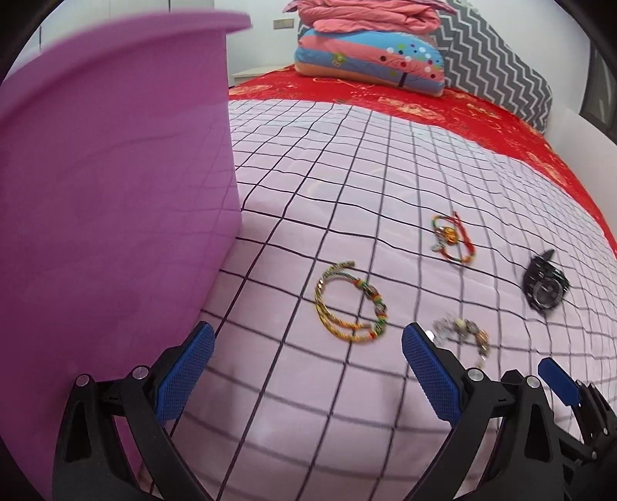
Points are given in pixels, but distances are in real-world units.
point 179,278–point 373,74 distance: 98 cm.
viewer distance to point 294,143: 34 cm.
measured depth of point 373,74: 69 cm.
